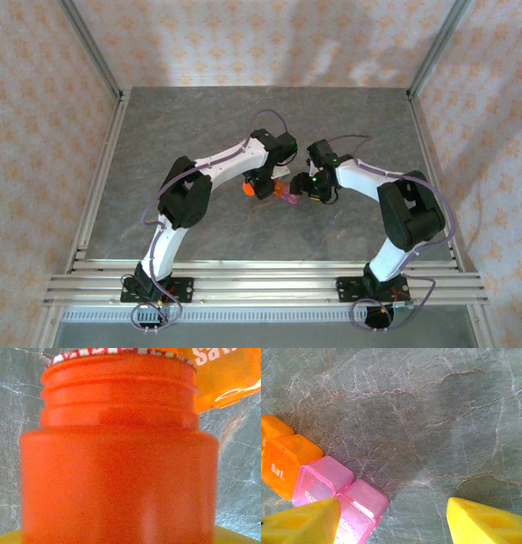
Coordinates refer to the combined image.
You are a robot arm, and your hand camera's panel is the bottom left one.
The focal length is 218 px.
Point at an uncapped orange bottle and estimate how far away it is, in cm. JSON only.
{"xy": [118, 480], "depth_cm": 4.7}
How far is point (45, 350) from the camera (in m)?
0.10
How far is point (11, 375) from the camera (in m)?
0.11
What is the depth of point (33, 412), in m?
0.12
